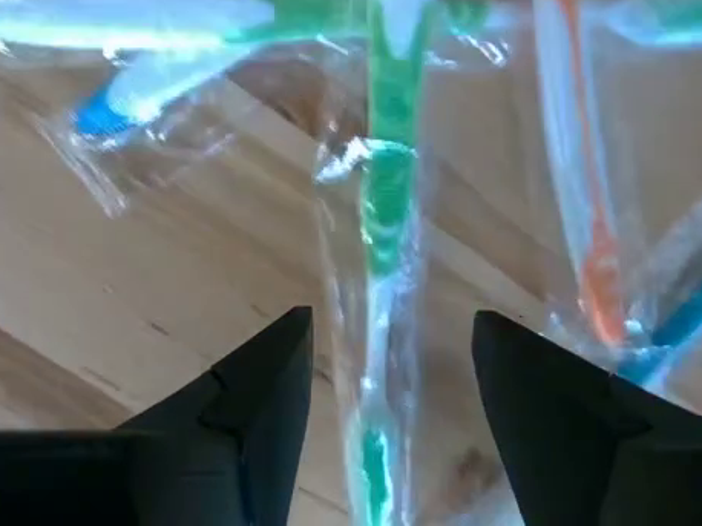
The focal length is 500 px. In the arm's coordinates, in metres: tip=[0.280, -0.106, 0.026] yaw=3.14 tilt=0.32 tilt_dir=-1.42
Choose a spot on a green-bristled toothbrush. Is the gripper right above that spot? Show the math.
Green-bristled toothbrush: pixel (394, 66)
Going straight down, the gripper lands at: (394, 325)
Gap right in the image ≈ 0.001 m
Gap up in the image ≈ 0.064 m
Image right, in the arm's axes = (cos(yaw), sin(yaw)) = (cos(3.14), sin(3.14)) = (-1.000, 0.002)
Image up, in the arm's axes = (-sin(yaw), cos(yaw)) = (-0.002, -1.000)
Move = gap right * image right + gap up * image up = 0.001 * (-1.000, 0.002) + 0.064 * (-0.002, -1.000) = (-0.001, -0.064) m
Goal = tip + move = (0.280, -0.106) + (-0.001, -0.064) = (0.279, -0.170) m
Length of the move = sqrt((-0.001)^2 + (-0.064)^2) = 0.064 m
Lined up (within 0.02 m)? 0.064 >= 0.02, so no
